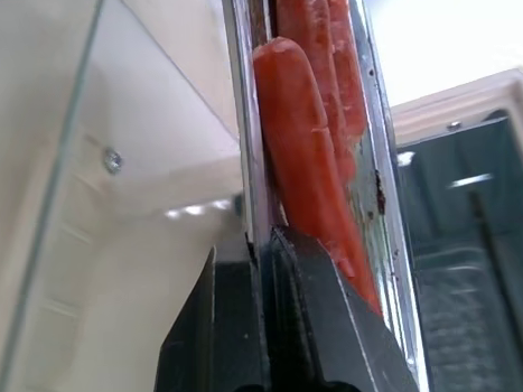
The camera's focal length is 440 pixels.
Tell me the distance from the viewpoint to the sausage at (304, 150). 10.2 centimeters.
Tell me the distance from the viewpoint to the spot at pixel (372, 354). 6.2 centimeters.
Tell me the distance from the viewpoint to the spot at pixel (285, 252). 7.8 centimeters.
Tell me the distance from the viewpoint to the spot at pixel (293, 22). 12.4 centimeters.
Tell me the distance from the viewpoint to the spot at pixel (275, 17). 12.6 centimeters.
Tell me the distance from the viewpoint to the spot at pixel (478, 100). 24.5 centimeters.
